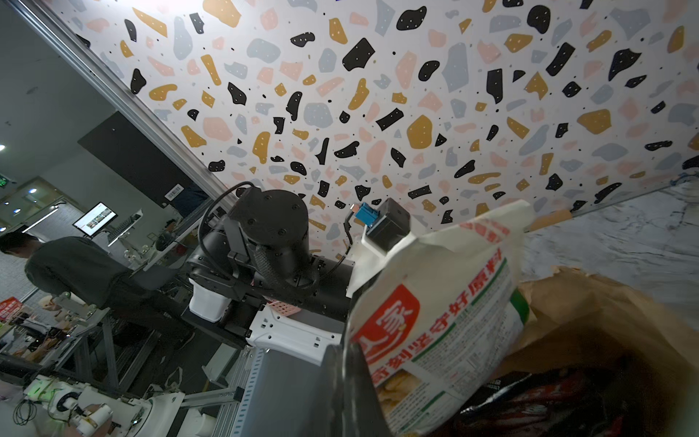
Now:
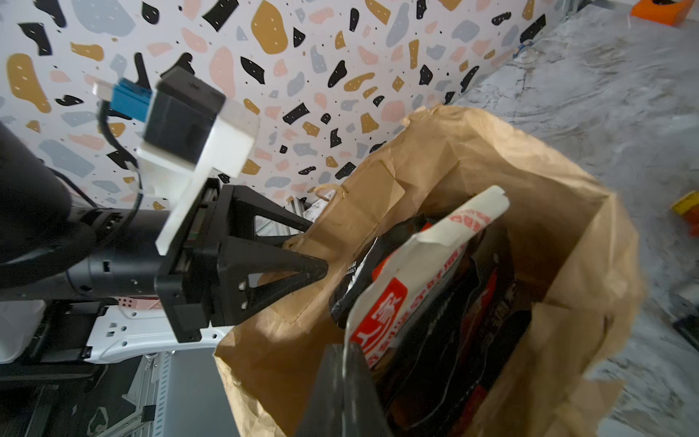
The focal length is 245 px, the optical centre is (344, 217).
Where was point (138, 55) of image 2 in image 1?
[326, 139]
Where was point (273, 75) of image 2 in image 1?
[412, 163]
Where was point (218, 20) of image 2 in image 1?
[385, 124]
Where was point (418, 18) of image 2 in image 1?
[557, 136]
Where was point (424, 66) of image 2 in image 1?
[554, 174]
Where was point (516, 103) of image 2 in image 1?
[669, 236]
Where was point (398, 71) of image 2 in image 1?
[525, 175]
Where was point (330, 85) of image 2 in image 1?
[456, 176]
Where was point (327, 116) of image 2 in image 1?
[445, 198]
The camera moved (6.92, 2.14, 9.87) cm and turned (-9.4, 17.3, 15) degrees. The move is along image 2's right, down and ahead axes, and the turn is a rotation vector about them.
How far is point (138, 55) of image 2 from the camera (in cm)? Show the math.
In image 1: (326, 139)
Lens distortion: small, but non-square pixels can throw off triangulation
Estimated depth ≈ 36.9 cm
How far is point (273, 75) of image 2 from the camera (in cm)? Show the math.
In image 1: (412, 163)
Lens distortion: small, but non-square pixels can throw off triangulation
Estimated depth ≈ 44.6 cm
